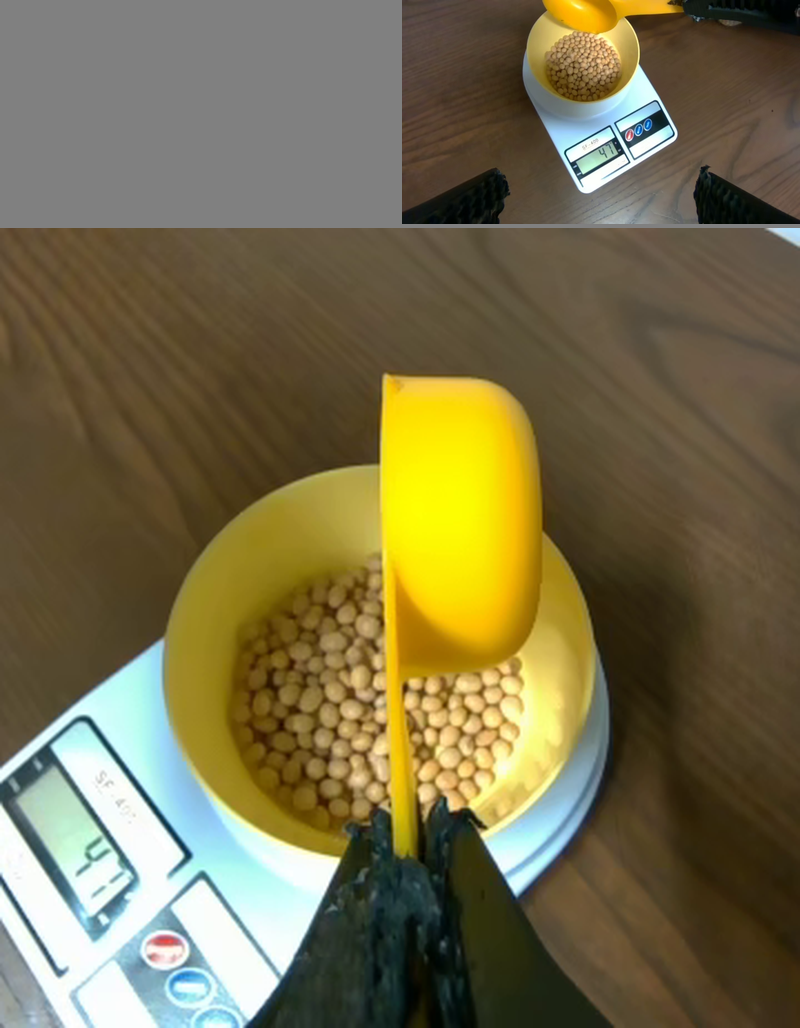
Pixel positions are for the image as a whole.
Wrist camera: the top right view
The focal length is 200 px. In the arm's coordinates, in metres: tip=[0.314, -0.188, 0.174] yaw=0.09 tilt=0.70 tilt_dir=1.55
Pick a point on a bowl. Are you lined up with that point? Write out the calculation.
Bowl: at (535, 37)
Where the gripper would land if lowered vertically: (589, 170)
Gap right in the image ~ -0.062 m
Gap up in the image ~ 0.138 m
Image right, in the arm's axes = (cos(yaw), sin(yaw)) = (cos(0.09), sin(0.09)) = (0.996, 0.090)
Image up, in the arm's axes = (-sin(yaw), cos(yaw)) = (-0.090, 0.996)
Move = gap right * image right + gap up * image up = -0.062 * (0.996, 0.090) + 0.138 * (-0.090, 0.996) = (-0.074, 0.132) m
New position = tip + move = (0.314, -0.188) + (-0.074, 0.132) = (0.240, -0.056) m
Length of the move = sqrt((-0.074)**2 + 0.132**2) = 0.151 m
Lined up (within 0.02 m)? 0.151 >= 0.02, so no
